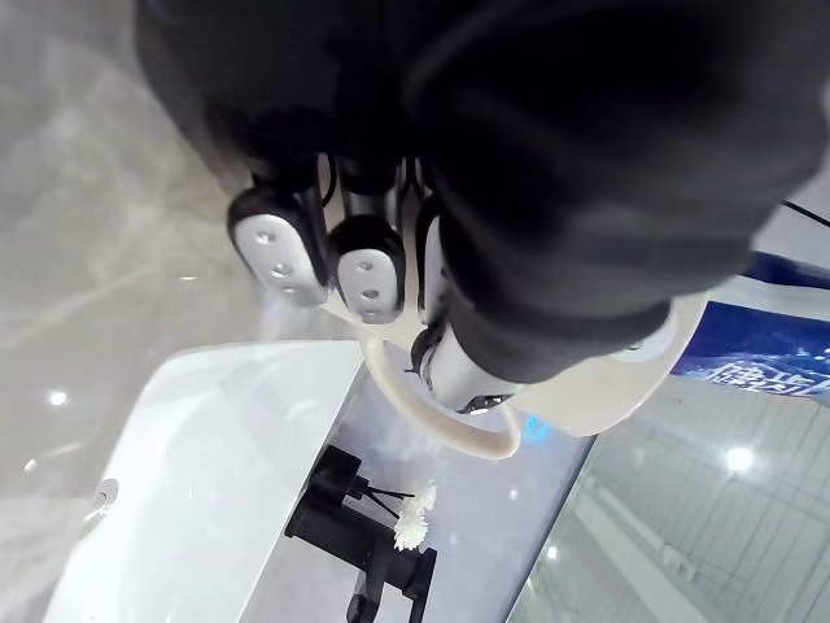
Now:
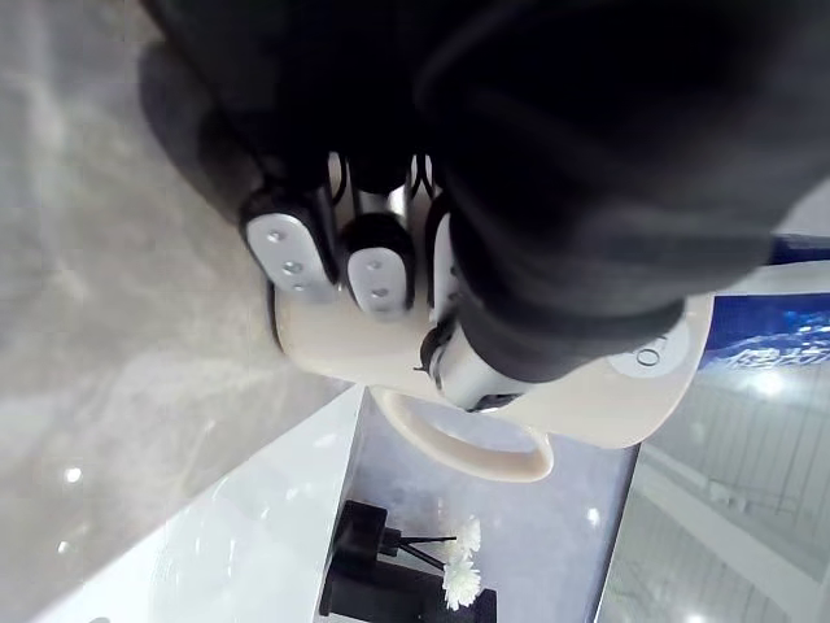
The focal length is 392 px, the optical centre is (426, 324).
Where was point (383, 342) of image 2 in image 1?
hidden
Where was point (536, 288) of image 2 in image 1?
on the gripper
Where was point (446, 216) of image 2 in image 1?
on the gripper
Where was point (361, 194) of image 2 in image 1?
on the gripper
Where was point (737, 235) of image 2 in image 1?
on the gripper
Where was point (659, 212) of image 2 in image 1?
on the gripper
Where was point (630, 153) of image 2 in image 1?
on the gripper
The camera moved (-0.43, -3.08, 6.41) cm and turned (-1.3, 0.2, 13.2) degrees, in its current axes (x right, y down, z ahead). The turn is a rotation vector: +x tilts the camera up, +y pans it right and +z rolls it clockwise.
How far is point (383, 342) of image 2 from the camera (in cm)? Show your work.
Same point in image 1: hidden, so can't triangulate
Depth ≈ 13.4 cm
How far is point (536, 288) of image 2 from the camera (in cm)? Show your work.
Same point in image 1: it moves with the camera, so can't triangulate
Depth ≈ 6.2 cm
